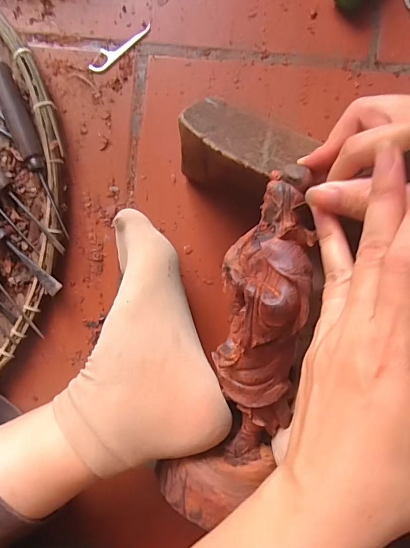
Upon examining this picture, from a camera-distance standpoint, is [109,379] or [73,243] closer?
[109,379]

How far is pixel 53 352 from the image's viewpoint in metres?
0.40

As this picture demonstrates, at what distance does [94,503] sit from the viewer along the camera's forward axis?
42.9 cm

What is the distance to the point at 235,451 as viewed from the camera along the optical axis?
0.939 feet

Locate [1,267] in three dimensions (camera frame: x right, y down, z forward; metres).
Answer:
(-0.202, -0.007, 0.395)

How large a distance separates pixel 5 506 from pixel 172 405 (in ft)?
0.46

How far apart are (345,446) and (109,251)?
29.4 centimetres

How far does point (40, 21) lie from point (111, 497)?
501 millimetres

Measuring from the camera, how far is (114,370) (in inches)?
11.18

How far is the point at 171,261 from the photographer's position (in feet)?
1.11

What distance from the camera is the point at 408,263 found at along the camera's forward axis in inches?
6.69

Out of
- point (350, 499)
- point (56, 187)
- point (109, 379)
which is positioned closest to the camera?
point (350, 499)

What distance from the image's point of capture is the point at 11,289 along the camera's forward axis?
0.39 metres

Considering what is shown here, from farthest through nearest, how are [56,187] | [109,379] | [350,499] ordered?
[56,187], [109,379], [350,499]

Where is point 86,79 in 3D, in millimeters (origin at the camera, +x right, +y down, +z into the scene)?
(-117, -192, 391)

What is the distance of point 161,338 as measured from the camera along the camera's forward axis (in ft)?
0.96

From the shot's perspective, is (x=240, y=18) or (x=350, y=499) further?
(x=240, y=18)

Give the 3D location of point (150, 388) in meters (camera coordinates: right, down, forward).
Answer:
(-0.037, 0.078, 0.270)

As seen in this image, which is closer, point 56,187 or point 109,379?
point 109,379

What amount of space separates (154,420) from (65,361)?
179 millimetres

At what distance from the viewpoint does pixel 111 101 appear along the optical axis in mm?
393

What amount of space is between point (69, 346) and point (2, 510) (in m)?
0.16

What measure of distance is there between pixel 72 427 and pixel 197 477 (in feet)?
0.31
